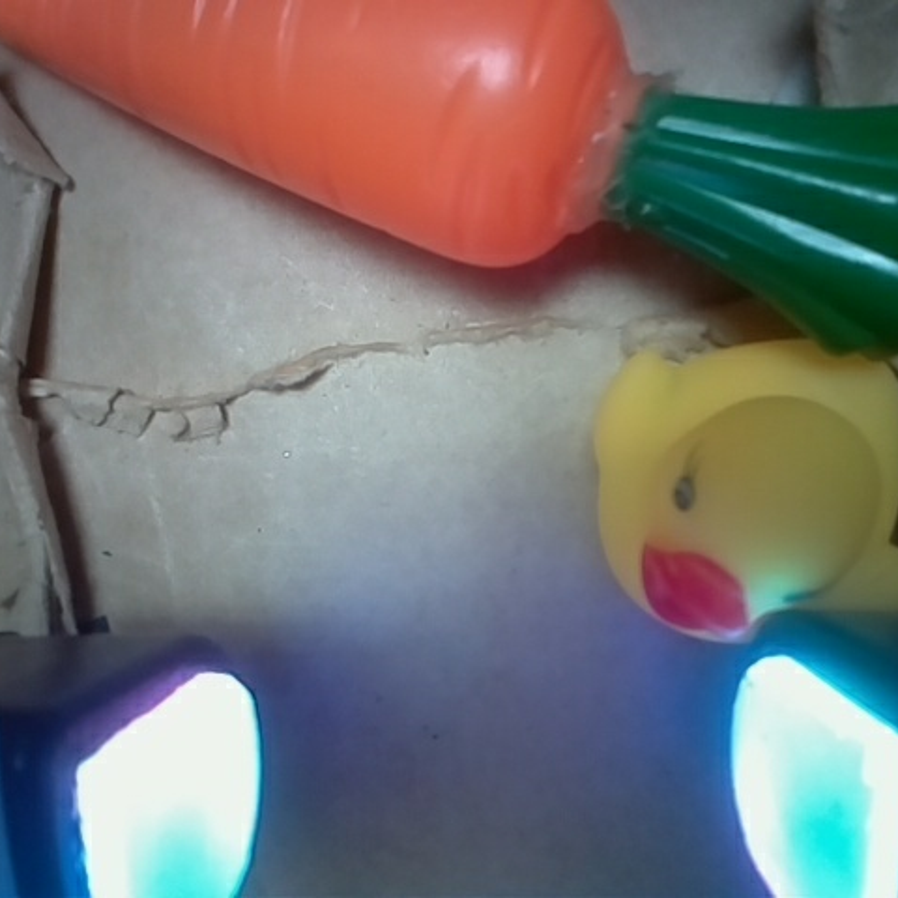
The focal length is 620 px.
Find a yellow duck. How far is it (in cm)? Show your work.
Position in the image: (751, 459)
Edges: (734, 348), (772, 611)
Apparent size = √((772 − 734)² + (611 − 348)²) = 266 px
Real size ≈ 2.8 cm
Distance from the camera = focal length × real size ÷ apparent size = 620 × 2.8 ÷ 266 = 6.5 cm
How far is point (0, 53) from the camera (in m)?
0.085
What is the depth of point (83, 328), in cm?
8.3
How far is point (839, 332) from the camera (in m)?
0.058
